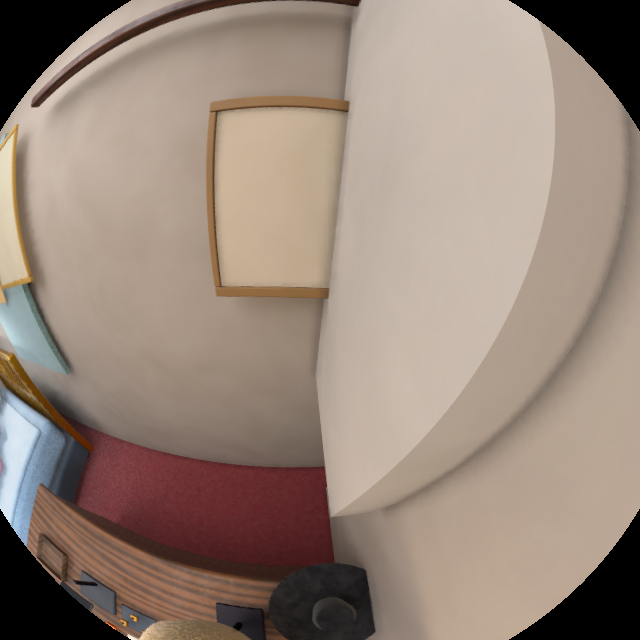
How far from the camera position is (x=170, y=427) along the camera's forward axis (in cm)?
113.0

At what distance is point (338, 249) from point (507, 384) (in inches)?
16.45

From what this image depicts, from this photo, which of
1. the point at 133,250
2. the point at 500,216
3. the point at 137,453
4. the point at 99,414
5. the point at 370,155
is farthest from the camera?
the point at 137,453

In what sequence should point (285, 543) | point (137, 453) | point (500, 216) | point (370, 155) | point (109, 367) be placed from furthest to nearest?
point (137, 453) > point (285, 543) > point (109, 367) > point (370, 155) > point (500, 216)

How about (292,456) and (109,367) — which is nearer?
(109,367)

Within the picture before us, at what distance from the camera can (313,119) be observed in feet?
1.136

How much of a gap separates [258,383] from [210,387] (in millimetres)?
238

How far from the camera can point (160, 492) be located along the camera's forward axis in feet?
3.615

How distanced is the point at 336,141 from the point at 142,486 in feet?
8.076

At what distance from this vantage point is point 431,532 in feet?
0.796

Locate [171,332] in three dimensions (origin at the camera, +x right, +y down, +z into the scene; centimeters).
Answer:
(-55.9, 4.7, 71.4)

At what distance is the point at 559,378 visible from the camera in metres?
0.119

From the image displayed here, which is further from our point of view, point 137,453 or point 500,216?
point 137,453

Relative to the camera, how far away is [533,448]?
0.130 m

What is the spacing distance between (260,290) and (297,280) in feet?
0.331

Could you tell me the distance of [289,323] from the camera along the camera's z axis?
2.418ft

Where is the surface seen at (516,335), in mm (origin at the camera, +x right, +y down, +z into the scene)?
(101, 8, 83)

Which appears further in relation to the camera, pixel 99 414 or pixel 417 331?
pixel 99 414

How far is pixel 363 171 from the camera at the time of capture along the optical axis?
276mm

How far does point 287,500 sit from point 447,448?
68.23 inches

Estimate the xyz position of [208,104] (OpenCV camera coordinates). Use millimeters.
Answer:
(-285, -550, 328)

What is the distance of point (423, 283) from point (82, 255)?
1.053 metres

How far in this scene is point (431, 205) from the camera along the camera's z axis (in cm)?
13.0
